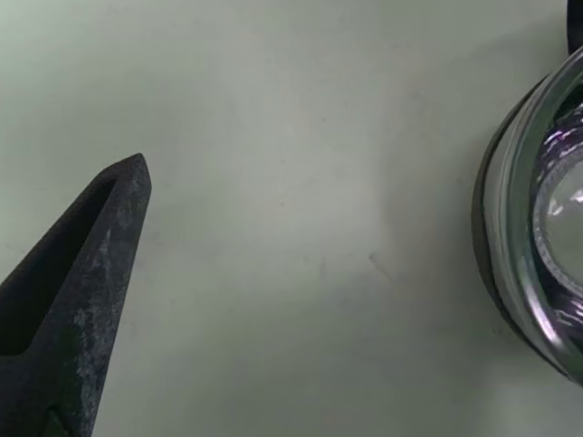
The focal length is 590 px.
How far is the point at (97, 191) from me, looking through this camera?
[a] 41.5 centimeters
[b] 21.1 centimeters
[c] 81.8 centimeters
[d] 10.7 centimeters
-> [d] 10.7 centimeters
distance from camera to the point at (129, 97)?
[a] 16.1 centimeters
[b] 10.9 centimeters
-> [a] 16.1 centimeters
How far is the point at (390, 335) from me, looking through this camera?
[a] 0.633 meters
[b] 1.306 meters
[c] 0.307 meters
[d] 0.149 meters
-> [d] 0.149 meters
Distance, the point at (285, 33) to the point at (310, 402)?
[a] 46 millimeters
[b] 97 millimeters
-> [b] 97 millimeters
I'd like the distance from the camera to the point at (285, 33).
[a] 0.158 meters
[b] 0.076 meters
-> [a] 0.158 meters
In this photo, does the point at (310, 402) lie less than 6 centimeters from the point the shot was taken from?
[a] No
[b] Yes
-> [a] No
